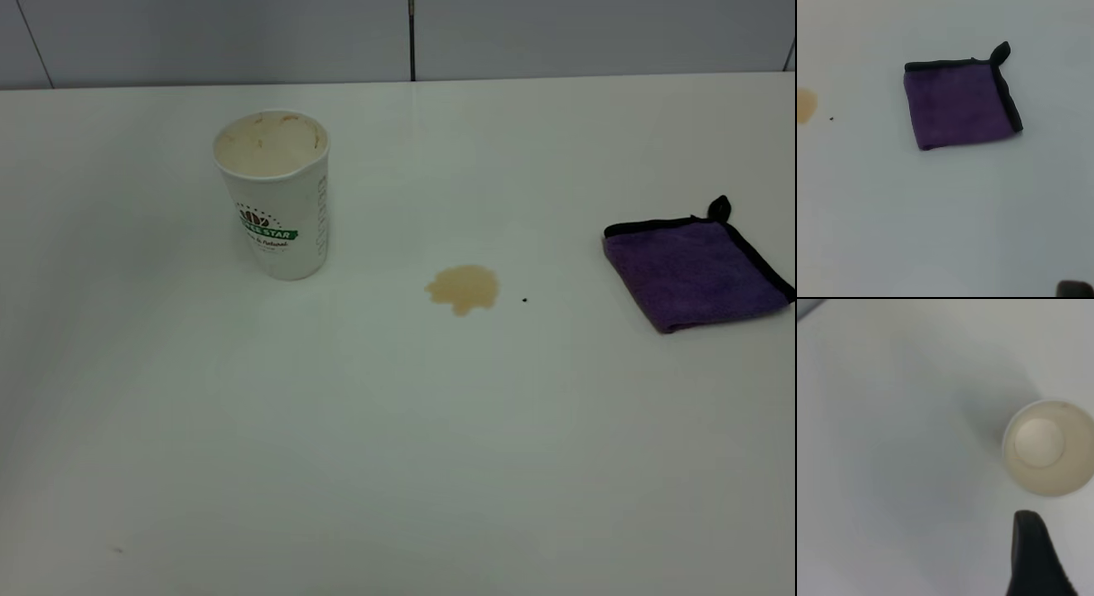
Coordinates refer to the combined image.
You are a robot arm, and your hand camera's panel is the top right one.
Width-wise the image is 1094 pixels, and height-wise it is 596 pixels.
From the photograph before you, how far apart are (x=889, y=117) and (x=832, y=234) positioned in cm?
14.5

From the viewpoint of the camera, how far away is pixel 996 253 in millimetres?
500

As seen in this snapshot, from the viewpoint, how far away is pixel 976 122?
22.82 inches

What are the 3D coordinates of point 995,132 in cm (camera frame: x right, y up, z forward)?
(5.3, 1.7, 57.2)

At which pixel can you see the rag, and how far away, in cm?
(960, 105), 59.3 cm

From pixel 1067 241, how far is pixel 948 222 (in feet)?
0.374

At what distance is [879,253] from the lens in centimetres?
50.5

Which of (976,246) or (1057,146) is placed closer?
(976,246)

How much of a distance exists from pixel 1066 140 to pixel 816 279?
0.930ft

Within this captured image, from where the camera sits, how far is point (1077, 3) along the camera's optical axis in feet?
2.236

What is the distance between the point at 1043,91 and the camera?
1.986 ft

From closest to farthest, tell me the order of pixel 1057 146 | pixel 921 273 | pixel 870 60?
1. pixel 921 273
2. pixel 1057 146
3. pixel 870 60

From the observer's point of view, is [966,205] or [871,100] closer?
[966,205]

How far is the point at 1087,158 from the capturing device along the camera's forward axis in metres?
0.555

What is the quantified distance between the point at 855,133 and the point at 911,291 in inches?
7.29

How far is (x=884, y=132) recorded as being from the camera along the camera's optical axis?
58.2cm

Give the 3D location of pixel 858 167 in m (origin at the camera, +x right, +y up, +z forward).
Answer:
(-0.088, -0.019, 0.558)

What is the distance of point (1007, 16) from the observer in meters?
0.673
